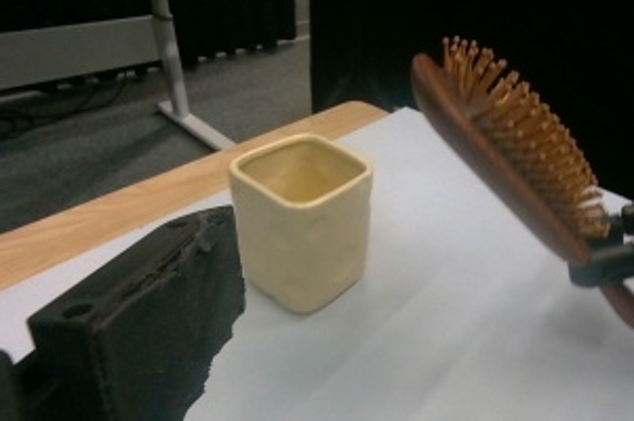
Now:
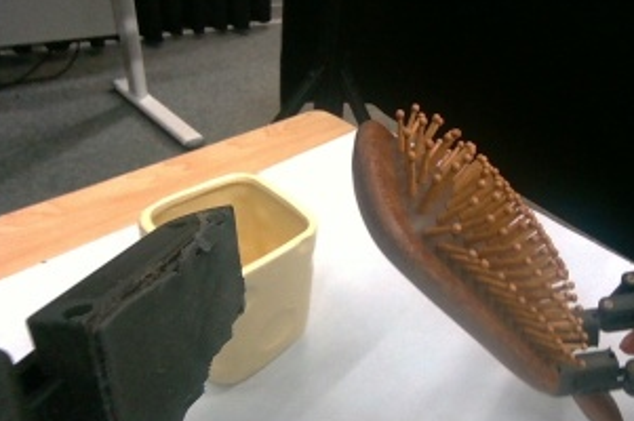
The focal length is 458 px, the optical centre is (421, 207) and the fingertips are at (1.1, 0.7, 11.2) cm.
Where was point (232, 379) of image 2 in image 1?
[307, 308]
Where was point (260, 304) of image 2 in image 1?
[330, 233]
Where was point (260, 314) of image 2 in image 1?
[328, 248]
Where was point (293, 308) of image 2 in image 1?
[357, 245]
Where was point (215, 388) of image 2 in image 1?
[293, 316]
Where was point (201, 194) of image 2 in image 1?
[273, 151]
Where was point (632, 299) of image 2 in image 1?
out of view
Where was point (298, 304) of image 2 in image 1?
[360, 242]
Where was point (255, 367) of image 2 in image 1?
[327, 299]
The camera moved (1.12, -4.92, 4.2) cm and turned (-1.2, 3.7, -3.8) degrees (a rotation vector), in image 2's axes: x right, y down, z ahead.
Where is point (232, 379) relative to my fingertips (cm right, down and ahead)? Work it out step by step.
Match in image 1: (307, 308)
Lens distortion: small
Without the rotation = (307, 308) rotated by (1.2, -3.7, 3.8) degrees = (269, 291)
Disparity in y = 291 − 379 = -88 px
Pixels from centre = 291 − 207 = 84 px
Depth = (focal length × move down − pixels from centre × move ahead) / disparity = (458 × (-4.92) − 84 × 4.2) / (-88) = (-2253.36 − 352.8) / (-88) = -2606.16 / (-88) = 29.6 cm
Right of the camera = (x − centre x) × depth / focal length = (232 − 421) × 29.6 / 458 = -12.2 cm
Down from the camera = (y − centre y) × depth / focal length = (379 − 207) × 29.6 / 458 = 11.1 cm
Offset = (right, down, depth) − fingertips = (-12.2, 11.1, 29.6) − (1.1, 0.7, 11.2) = (-13.3, 10.4, 18.4) cm
Between the fingers? no
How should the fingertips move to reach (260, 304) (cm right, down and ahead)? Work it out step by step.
Match in image 1: (330, 233)
Lens distortion: small
Without the rotation = (330, 233) rotated by (1.2, -3.7, 3.8) degrees = (298, 217)
Disparity in y = 217 − 304 = -87 px
Pixels from centre = 217 − 207 = 10 px
Depth = (focal length × move down − pixels from centre × move ahead) / disparity = (458 × (-4.92) − 10 × 4.2) / (-87) = (-2253.36 − 42) / (-87) = -2295.36 / (-87) = 26.4 cm
Right of the camera = (x − centre x) × depth / focal length = (260 − 421) × 26.4 / 458 = -9.3 cm
Down from the camera = (y − centre y) × depth / focal length = (304 − 207) × 26.4 / 458 = 5.6 cm
Offset = (right, down, depth) − fingertips = (-9.3, 5.6, 26.4) − (1.1, 0.7, 11.2) = (-10.4, 4.9, 15.2) cm
Between the fingers? no
